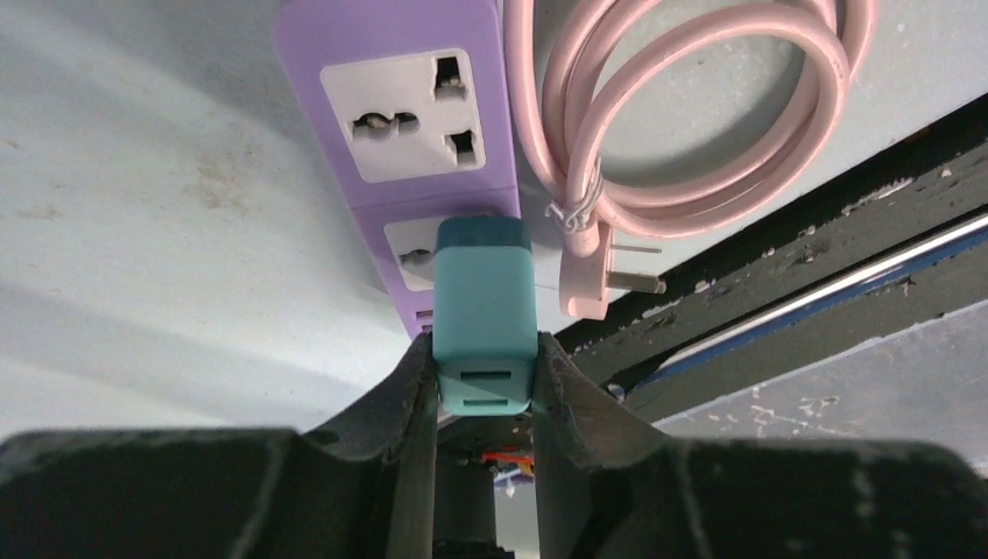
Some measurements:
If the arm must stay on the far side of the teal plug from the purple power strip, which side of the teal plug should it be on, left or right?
right
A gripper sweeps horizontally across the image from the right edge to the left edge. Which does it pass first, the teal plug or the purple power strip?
the teal plug
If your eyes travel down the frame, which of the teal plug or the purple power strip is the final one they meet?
the teal plug
